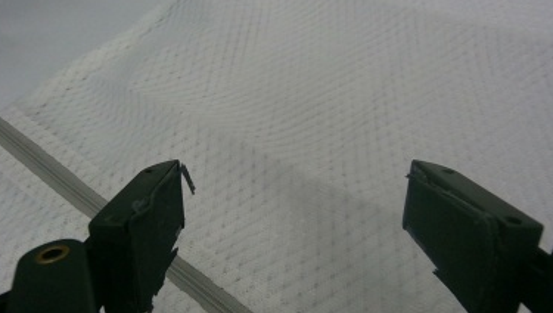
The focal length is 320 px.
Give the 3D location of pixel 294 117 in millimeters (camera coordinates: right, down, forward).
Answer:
(10, -23, 194)

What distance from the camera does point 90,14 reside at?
270 millimetres

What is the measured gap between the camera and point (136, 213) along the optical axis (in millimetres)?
70

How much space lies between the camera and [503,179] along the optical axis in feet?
0.544

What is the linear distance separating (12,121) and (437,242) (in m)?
0.255

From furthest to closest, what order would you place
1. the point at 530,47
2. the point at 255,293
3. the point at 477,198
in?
the point at 530,47
the point at 255,293
the point at 477,198

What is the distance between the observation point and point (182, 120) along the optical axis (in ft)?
0.645

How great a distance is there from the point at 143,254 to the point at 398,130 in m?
0.156

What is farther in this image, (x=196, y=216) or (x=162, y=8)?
(x=162, y=8)

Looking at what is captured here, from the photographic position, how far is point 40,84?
22.5 cm

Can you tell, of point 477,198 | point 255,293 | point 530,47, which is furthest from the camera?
point 530,47

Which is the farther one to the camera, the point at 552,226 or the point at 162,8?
the point at 162,8

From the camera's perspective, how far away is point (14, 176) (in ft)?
0.604

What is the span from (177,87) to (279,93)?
6.9 centimetres

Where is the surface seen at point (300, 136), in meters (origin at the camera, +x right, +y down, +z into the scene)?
(0.013, -0.011, 0.185)

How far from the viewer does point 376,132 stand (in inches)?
7.29

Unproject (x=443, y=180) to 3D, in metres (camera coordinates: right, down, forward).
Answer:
(0.043, 0.006, 0.084)

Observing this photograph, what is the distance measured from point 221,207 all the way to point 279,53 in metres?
0.120

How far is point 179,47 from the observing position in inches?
9.29

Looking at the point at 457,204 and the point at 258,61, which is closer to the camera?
the point at 457,204

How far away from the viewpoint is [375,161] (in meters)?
0.175

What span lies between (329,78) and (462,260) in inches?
6.03

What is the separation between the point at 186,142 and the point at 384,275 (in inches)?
4.96
